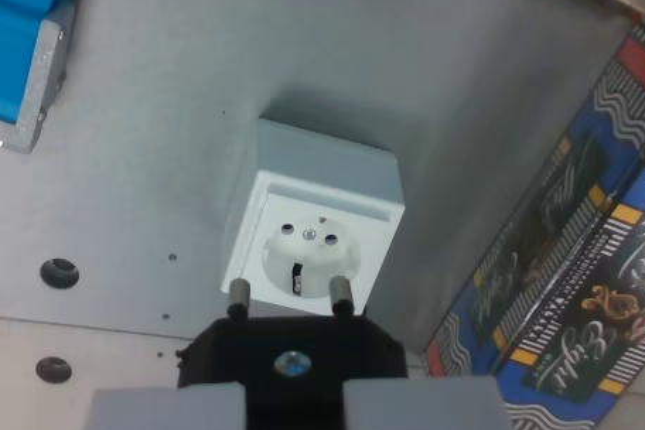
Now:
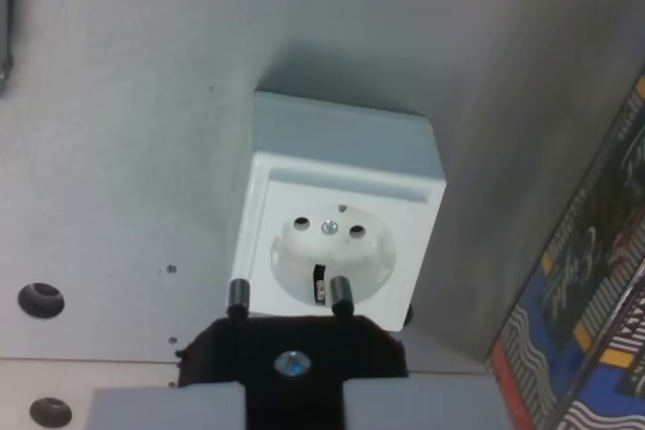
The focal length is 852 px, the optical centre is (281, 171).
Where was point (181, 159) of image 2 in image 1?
[192, 167]
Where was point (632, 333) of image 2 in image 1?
[537, 337]
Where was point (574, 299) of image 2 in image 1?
[496, 308]
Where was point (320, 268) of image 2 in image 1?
[298, 265]
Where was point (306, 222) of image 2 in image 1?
[291, 228]
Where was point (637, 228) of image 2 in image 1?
[548, 256]
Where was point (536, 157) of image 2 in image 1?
[477, 193]
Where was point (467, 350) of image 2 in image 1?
[408, 345]
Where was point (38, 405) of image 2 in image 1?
[43, 363]
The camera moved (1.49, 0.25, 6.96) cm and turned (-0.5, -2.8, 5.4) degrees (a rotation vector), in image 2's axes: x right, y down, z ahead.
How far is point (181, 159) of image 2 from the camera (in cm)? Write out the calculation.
In image 1: (192, 167)
Lens distortion: small
Corrected for the turn = (192, 167) rotated by (0.5, 2.8, -5.4) degrees = (234, 166)
Shift in x = 234 - 181 = 53 px
Pixels from centre = 234 - 281 = -47 px
Depth = (focal length × move right - pixels from centre × move ahead) / shift = (852 × 1.49 - (-47) × 6.96) / 53 = (1269.48 - (-327.12)) / 53 = 1596.6 / 53 = 30.1 cm
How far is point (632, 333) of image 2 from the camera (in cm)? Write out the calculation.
In image 1: (537, 337)
Lens distortion: small
Corrected for the turn = (537, 337) rotated by (0.5, 2.8, -5.4) degrees = (597, 305)
Shift in x = 597 - 632 = -35 px
Pixels from centre = 597 - 281 = 316 px
Depth = (focal length × move right - pixels from centre × move ahead) / shift = (852 × 1.49 - 316 × 6.96) / (-35) = (1269.48 - 2199.36) / (-35) = -929.88 / (-35) = 26.6 cm
